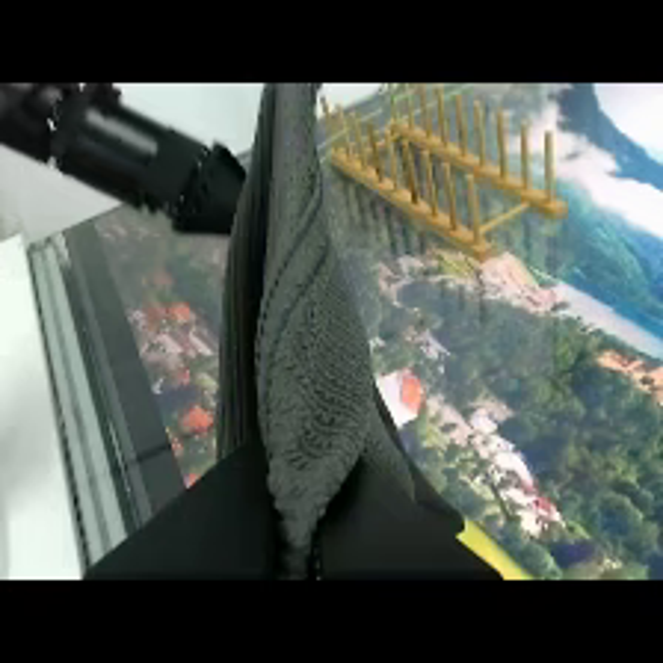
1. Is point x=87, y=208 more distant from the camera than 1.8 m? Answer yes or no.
no
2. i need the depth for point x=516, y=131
approximately 0.942 m
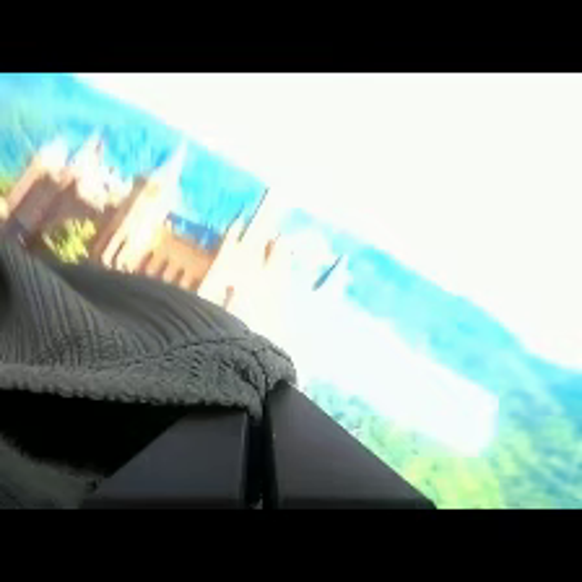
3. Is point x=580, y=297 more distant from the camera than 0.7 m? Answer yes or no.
no
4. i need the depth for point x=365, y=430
approximately 0.434 m
